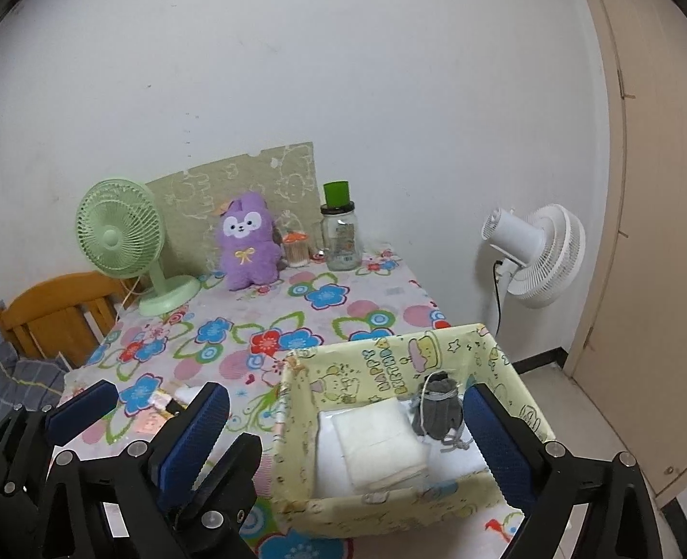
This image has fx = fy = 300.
Question: Determine whether pixel (126, 440) is positioned at a distance of less than 60cm from the camera.
Answer: Yes.

Question: Determine whether pixel (540, 228) is positioned at a distance of less than 29cm from the camera.
Answer: No.

Question: Determine whether pixel (344, 416) is positioned at a distance of less than 12cm from the camera.
Answer: No.

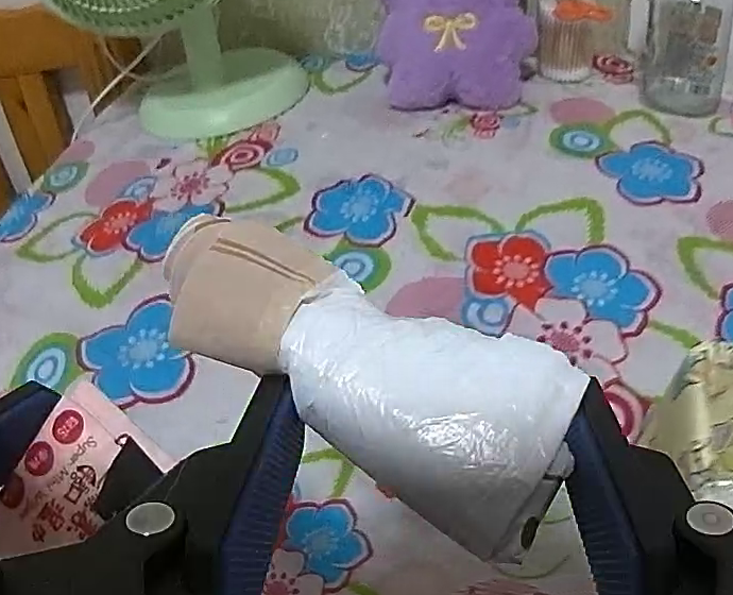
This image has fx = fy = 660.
Question: Determine whether pixel (229, 446) is positioned at a distance of less than 20cm from the camera.
Answer: Yes.

Question: Determine whether pixel (372, 274) is positioned at a distance of less than 90cm from the camera.
Answer: Yes.

Question: Determine whether pixel (436, 384) is positioned at a distance of less than 7.1cm from the camera.
Answer: No.

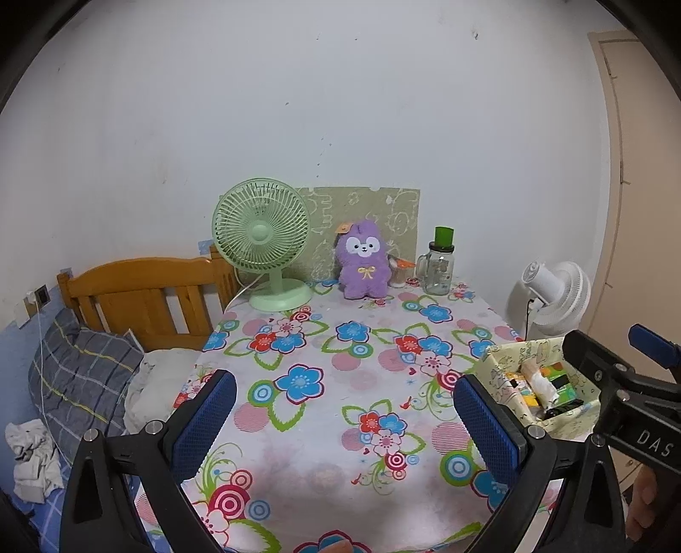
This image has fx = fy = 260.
Question: Determine whether pixel (139, 289) is positioned at a distance of less than 40cm from the camera.
Answer: No.

Question: Determine whether pixel (397, 99) is positioned at a distance of less than 30cm from the camera.
Answer: No.

Question: Determine whether pixel (414, 317) is positioned at a distance of less than 100cm from the camera.
Answer: Yes.

